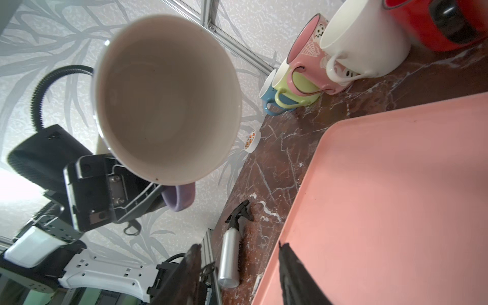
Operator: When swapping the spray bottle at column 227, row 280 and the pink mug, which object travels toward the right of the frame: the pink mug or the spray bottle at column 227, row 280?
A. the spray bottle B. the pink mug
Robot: A.
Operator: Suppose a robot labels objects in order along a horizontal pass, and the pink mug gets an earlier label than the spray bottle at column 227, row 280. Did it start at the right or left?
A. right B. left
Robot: A.
